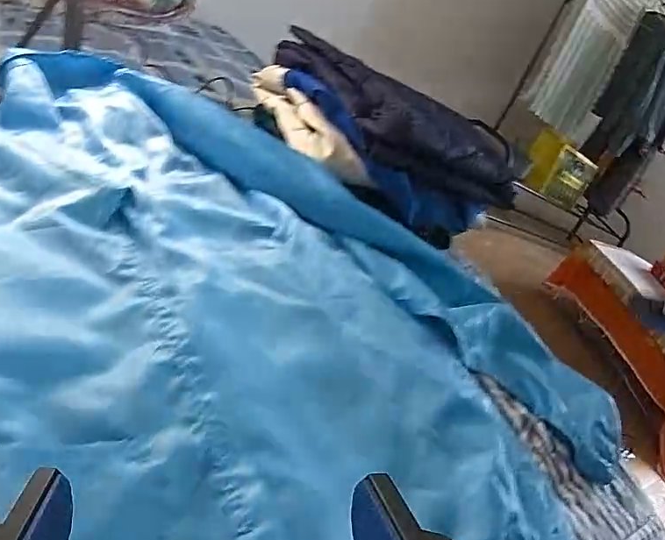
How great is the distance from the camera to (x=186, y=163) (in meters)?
0.583

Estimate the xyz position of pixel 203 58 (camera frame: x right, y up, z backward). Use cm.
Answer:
(-28.2, 51.2, -118.4)

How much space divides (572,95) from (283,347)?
7.676 ft

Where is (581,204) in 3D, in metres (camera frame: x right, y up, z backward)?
(1.367, 0.383, -2.691)

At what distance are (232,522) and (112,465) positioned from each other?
72 mm

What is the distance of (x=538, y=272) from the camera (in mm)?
2289

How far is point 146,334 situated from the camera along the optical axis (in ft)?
1.102

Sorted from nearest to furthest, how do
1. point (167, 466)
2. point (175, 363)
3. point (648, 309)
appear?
point (167, 466)
point (175, 363)
point (648, 309)

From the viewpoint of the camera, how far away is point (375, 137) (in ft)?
2.076

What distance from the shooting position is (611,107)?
7.501 feet

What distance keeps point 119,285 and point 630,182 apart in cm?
290.3

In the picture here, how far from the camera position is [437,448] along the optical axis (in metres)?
0.403

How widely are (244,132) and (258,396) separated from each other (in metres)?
0.350

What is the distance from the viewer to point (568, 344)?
1834mm

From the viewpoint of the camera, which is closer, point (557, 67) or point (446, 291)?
point (446, 291)

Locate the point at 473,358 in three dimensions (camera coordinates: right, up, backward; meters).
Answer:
(0.148, -0.086, -0.537)

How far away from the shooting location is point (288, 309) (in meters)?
0.455

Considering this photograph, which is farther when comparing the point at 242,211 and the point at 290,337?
the point at 242,211

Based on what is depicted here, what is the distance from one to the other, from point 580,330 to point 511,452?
1.728 meters

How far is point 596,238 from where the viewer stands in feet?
10.427

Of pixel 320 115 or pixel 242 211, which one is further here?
pixel 320 115

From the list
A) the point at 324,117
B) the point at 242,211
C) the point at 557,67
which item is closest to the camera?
the point at 242,211

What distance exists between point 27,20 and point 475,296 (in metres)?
1.001
